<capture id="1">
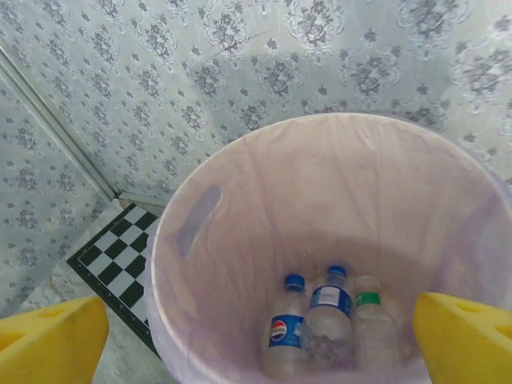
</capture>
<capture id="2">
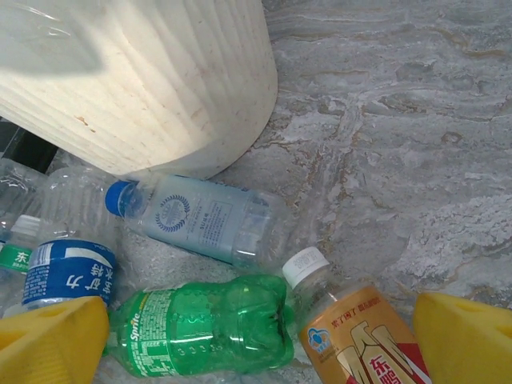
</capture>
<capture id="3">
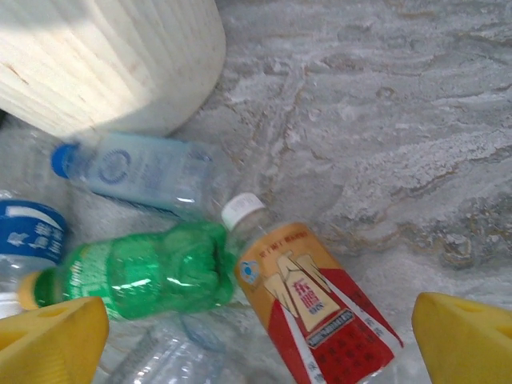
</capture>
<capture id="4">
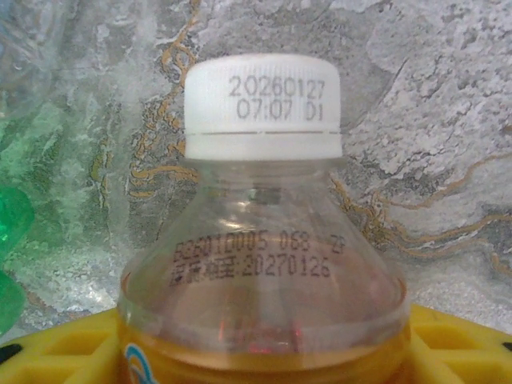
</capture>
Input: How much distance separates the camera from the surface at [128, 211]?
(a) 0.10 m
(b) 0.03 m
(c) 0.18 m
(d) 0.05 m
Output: (a) 0.10 m
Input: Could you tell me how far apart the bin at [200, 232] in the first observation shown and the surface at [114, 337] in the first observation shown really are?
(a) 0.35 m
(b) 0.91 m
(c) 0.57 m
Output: (a) 0.35 m
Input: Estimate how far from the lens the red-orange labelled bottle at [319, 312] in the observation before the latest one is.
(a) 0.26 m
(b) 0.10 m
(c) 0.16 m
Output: (c) 0.16 m
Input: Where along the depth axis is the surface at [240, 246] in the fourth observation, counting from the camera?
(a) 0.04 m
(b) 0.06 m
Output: (b) 0.06 m
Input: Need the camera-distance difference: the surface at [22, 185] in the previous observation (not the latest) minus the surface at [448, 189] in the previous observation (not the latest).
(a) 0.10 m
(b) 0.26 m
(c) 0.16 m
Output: (a) 0.10 m
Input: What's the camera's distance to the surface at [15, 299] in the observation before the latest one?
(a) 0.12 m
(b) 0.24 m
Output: (b) 0.24 m
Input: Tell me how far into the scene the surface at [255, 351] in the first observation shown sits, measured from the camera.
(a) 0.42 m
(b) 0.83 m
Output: (a) 0.42 m
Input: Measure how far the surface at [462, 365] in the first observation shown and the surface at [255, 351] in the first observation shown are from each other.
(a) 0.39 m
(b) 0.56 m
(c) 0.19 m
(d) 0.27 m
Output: (a) 0.39 m
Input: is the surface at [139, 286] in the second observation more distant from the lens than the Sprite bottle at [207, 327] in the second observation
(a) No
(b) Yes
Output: (b) Yes
